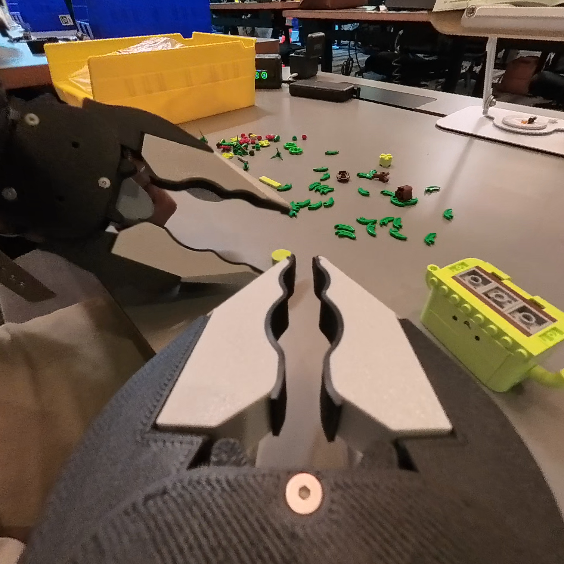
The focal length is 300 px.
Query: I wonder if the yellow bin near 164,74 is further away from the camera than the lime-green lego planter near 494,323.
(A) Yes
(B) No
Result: A
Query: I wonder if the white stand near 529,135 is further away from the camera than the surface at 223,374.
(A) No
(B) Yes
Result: B
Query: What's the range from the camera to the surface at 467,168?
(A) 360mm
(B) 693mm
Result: A
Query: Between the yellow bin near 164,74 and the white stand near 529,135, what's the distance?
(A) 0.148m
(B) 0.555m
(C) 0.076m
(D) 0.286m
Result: B
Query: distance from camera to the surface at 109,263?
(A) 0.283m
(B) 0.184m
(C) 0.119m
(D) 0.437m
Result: B
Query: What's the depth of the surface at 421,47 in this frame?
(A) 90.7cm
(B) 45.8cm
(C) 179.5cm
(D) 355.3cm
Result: C
